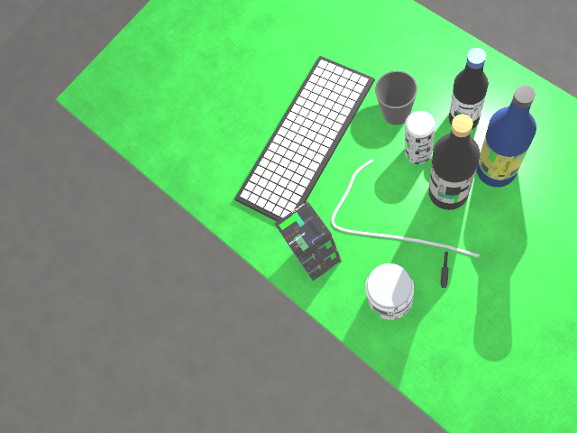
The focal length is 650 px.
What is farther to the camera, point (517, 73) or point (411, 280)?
point (517, 73)

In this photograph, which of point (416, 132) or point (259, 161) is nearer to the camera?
point (416, 132)

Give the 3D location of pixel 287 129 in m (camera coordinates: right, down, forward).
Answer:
(-0.003, -0.178, 1.324)

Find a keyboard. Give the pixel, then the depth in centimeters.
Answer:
(305, 139), 130.7 centimeters

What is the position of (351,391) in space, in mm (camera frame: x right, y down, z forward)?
(190, 530, 1952)

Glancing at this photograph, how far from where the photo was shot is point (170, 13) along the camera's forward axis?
1477mm

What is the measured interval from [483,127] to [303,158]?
360mm

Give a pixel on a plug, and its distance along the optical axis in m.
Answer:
[444, 271], 1.185 m

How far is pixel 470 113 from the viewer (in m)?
1.198

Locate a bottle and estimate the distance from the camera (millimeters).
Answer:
(470, 87), 1126 millimeters

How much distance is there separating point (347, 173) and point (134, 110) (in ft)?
1.622

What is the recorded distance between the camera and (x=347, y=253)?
1.239 meters

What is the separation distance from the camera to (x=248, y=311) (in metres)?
2.080

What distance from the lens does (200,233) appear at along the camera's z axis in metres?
2.189

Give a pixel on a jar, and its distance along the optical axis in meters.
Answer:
(389, 291), 1.083 meters

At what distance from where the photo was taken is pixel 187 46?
4.732ft

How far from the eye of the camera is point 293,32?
140.7 cm

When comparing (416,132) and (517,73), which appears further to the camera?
(517,73)

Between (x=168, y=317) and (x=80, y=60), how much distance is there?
108.0 cm

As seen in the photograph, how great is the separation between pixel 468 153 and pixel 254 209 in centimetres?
44.9

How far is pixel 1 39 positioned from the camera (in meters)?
2.581
